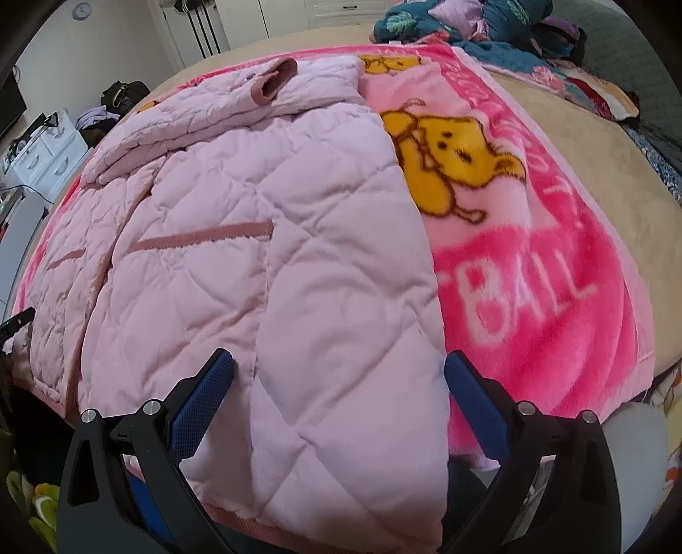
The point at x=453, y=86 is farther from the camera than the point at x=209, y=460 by 23.7 centimetres.
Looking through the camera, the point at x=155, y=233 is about 17.8 centimetres away.
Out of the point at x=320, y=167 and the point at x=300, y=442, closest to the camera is the point at x=300, y=442.
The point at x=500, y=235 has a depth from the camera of 14.6 centimetres.
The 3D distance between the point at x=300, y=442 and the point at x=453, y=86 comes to 51.1 centimetres.
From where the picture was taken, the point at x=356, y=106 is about 23.7 centimetres away.
